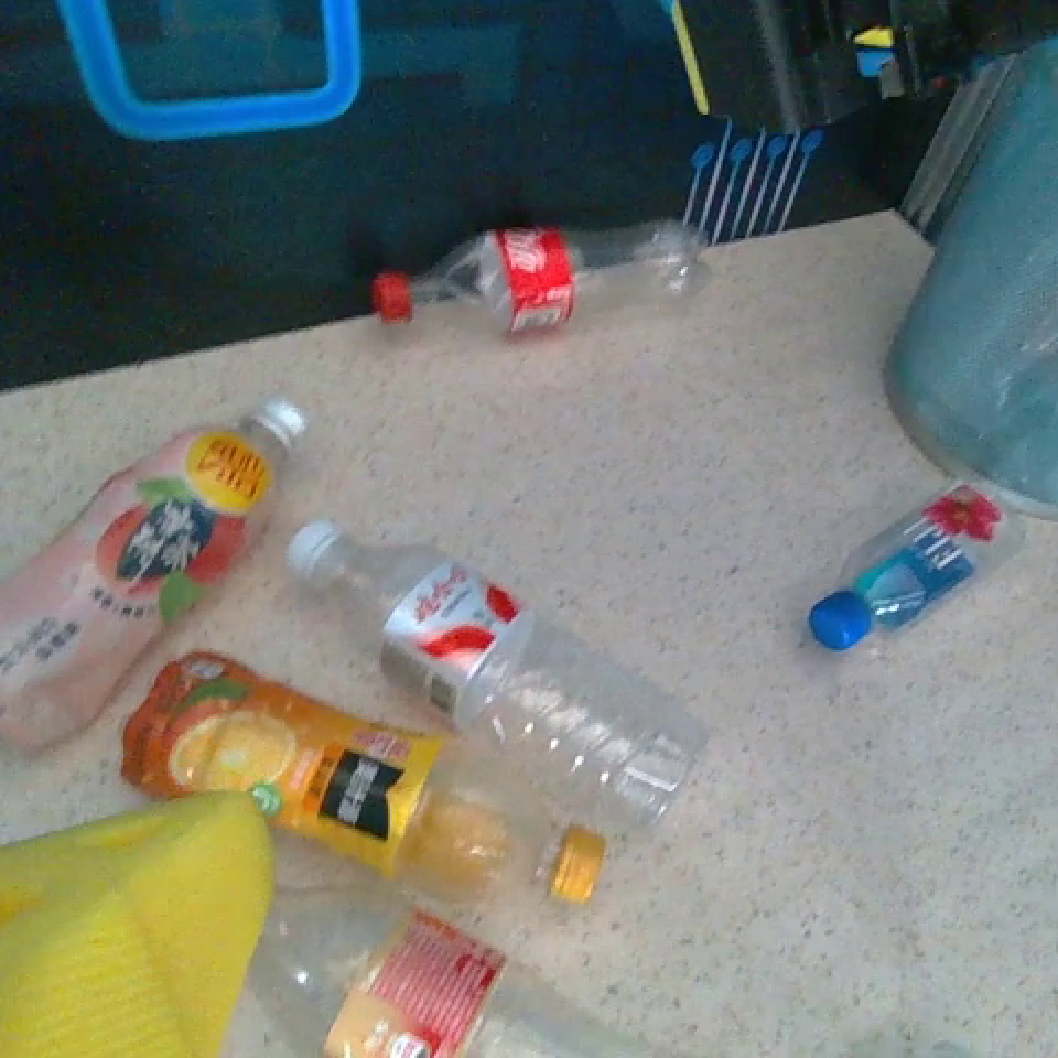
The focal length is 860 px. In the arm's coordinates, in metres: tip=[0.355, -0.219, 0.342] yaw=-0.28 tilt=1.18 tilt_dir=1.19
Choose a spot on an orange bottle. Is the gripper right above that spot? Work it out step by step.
Orange bottle: at (333, 772)
Spot straight below the gripper: below the image
Offset right in the image ≈ -0.078 m
Offset up in the image ≈ 0.112 m
Image right, in the arm's axes = (cos(yaw), sin(yaw)) = (cos(-0.28), sin(-0.28)) = (0.961, -0.276)
Image up, in the arm's axes = (-sin(yaw), cos(yaw)) = (0.276, 0.961)
Move = offset right * image right + offset up * image up = -0.078 * (0.961, -0.276) + 0.112 * (0.276, 0.961) = (-0.044, 0.129) m
New position = tip + move = (0.355, -0.219) + (-0.044, 0.129) = (0.311, -0.090) m
Length of the move = sqrt((-0.044)^2 + 0.129^2) = 0.136 m
Lined up (within 0.02 m)? 0.136 >= 0.02, so no
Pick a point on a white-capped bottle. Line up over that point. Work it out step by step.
White-capped bottle: at (510, 673)
Spot straight below the gripper: below the image
Offset right in the image ≈ -0.012 m
Offset up in the image ≈ 0.166 m
Image right, in the arm's axes = (cos(yaw), sin(yaw)) = (cos(-0.28), sin(-0.28)) = (0.961, -0.276)
Image up, in the arm's axes = (-sin(yaw), cos(yaw)) = (0.276, 0.961)
Move = offset right * image right + offset up * image up = -0.012 * (0.961, -0.276) + 0.166 * (0.276, 0.961) = (0.034, 0.163) m
New position = tip + move = (0.355, -0.219) + (0.034, 0.163) = (0.389, -0.056) m
Length of the move = sqrt(0.034^2 + 0.163^2) = 0.167 m
Lined up before the move (within 0.02 m)? 0.167 >= 0.02, so no
